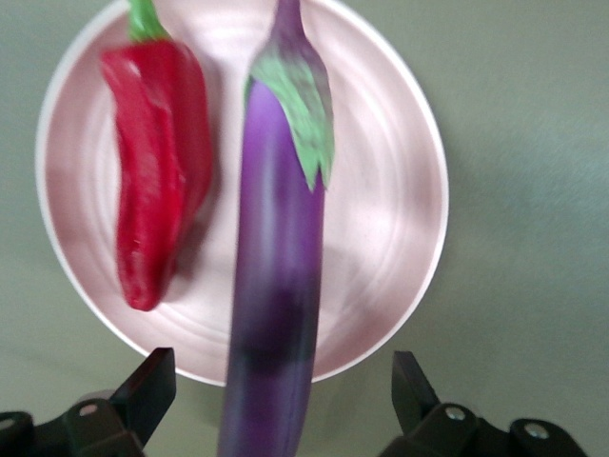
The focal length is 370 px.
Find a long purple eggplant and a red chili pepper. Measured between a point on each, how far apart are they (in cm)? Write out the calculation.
Long purple eggplant: at (288, 138), depth ≈ 12.2 cm
Red chili pepper: at (153, 75), depth ≈ 14.7 cm
Gap across the image ≈ 6.4 cm
Depth gap = 14.7 − 12.2 = 2.5 cm
Total distance = √(gap across the image² + depth gap²) = √(6.4² + 2.5²) = 6.9 cm
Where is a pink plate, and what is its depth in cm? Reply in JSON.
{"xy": [387, 192], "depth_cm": 17.7}
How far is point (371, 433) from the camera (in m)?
0.228
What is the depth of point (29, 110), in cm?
20.0
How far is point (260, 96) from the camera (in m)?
0.122
